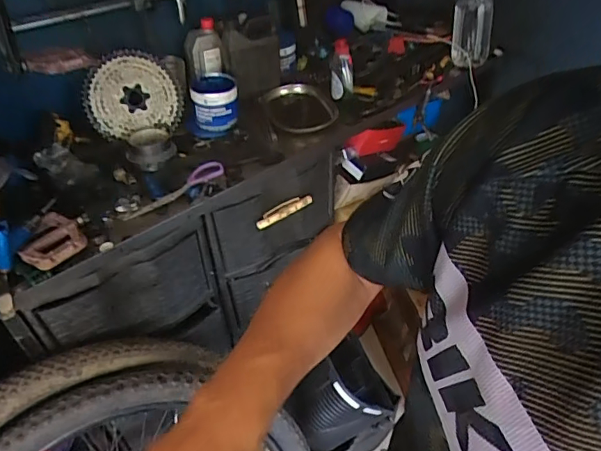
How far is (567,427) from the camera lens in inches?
7.95

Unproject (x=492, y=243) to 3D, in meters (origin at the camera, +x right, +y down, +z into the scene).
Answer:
(0.099, 0.009, 0.253)

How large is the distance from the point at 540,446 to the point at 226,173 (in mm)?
805

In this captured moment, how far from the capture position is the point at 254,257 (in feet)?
3.611

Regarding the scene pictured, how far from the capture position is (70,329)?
2.863 feet

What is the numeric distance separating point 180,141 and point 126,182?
0.484 ft

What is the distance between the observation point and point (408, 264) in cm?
36.6

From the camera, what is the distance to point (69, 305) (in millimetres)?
842

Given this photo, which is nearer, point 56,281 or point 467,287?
point 467,287

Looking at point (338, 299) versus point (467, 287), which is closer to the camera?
point (467, 287)

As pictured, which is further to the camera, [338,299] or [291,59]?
[291,59]

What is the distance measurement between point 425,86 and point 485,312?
1057 mm

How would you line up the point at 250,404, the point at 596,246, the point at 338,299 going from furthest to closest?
the point at 338,299, the point at 250,404, the point at 596,246

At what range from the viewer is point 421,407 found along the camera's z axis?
0.354 m

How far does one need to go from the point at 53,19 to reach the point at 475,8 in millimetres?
940

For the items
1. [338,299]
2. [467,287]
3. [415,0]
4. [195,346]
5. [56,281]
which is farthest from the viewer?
[415,0]

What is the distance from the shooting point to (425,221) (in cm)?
32.2

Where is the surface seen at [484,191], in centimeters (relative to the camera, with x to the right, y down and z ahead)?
(9.7, -1.8, 25.7)

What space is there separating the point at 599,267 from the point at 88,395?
0.854m

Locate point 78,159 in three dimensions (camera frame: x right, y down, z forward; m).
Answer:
(-0.444, -0.132, 0.981)

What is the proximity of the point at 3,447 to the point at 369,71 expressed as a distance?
3.441 ft

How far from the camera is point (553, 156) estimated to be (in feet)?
0.777

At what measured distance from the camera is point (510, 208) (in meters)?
0.246
